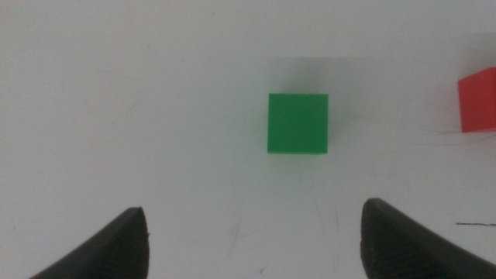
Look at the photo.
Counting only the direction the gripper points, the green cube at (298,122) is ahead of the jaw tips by 168 millimeters.
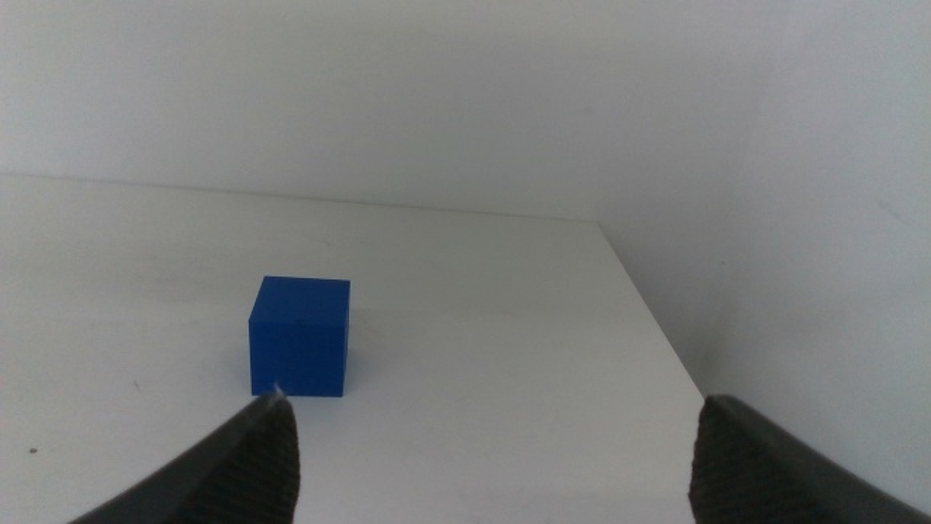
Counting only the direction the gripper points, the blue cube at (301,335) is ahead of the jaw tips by 225 millimeters.
